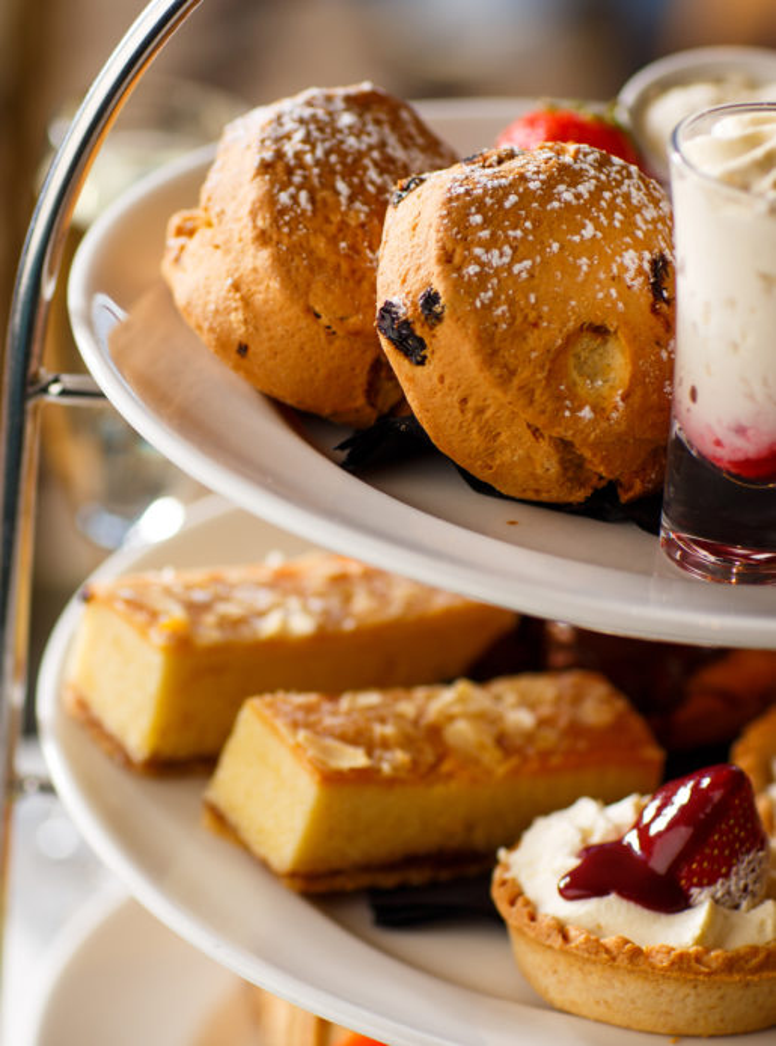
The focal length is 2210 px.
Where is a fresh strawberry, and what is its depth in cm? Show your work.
Pixel: (570, 131)
Opposite edges: (510, 124), (632, 140)
Span in the image = sqrt((632 - 510)^2 + (140 - 124)^2) = 123 px
Real span: about 2.4 cm
Depth = focal length * real span / span in the image = 2210 * 2.4 / 123 = 43.1 cm
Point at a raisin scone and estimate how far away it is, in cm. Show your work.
Pixel: (534, 318)
Opposite edges: (491, 149), (582, 499)
Span in the image = sqrt((582 - 491)^2 + (499 - 149)^2) = 362 px
Real span: about 5.9 cm
Depth = focal length * real span / span in the image = 2210 * 5.9 / 362 = 36.0 cm
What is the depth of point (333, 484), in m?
0.363
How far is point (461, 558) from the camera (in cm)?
34.1
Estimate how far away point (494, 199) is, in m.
0.358
